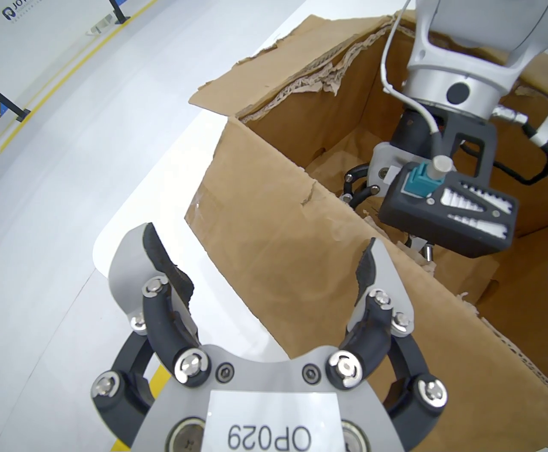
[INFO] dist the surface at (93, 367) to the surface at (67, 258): 59.1cm.
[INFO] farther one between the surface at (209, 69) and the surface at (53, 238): The surface at (209, 69).
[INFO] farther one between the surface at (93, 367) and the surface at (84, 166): The surface at (84, 166).
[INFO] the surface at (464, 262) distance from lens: 25.6cm.
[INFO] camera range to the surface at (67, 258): 107.7cm.
